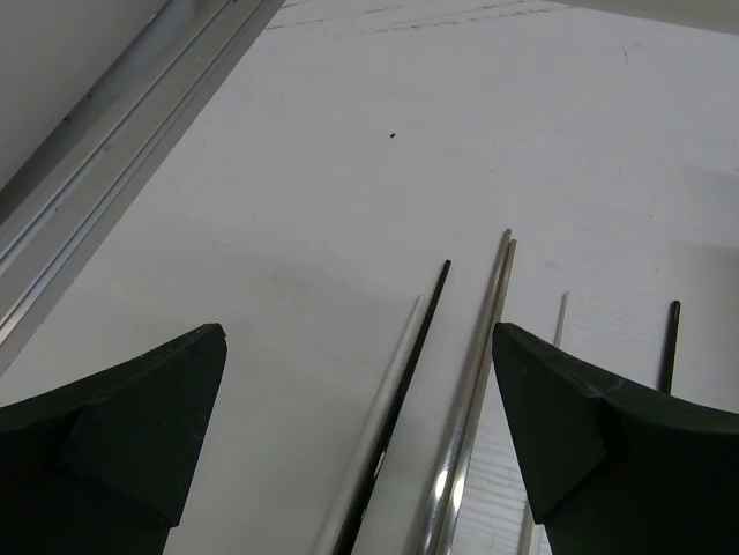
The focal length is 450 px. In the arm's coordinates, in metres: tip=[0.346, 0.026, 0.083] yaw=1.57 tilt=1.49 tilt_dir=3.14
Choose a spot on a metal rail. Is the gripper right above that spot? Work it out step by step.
Metal rail: at (104, 162)
Where the gripper would land: (354, 407)
Gap right in the picture ≈ -0.171 m
Gap up in the picture ≈ 0.169 m
Picture right, in the arm's axes = (cos(yaw), sin(yaw)) = (cos(1.57), sin(1.57)) = (0.001, 1.000)
Picture up, in the arm's axes = (-sin(yaw), cos(yaw)) = (-1.000, 0.001)
Move = gap right × picture right + gap up × picture up = -0.171 × (0.001, 1.000) + 0.169 × (-1.000, 0.001) = (-0.169, -0.171) m
Target = tip + move = (0.346, 0.026) + (-0.169, -0.171) = (0.177, -0.145) m
Distance to move = √((-0.169)² + (-0.171)²) = 0.240 m
Lined up (within 0.02 m)? 0.240 ≥ 0.02, so no
